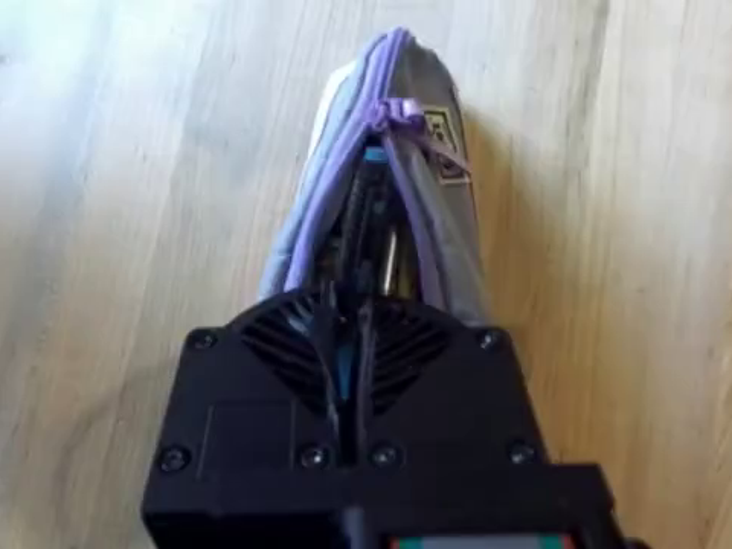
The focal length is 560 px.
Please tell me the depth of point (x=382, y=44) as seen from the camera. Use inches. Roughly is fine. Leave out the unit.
9
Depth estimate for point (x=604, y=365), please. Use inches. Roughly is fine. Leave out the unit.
12
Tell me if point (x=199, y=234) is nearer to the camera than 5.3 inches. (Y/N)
N.
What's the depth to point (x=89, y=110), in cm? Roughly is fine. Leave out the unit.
30
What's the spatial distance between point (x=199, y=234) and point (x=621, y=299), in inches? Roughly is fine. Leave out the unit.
9
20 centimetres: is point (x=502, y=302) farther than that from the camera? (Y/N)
Y.
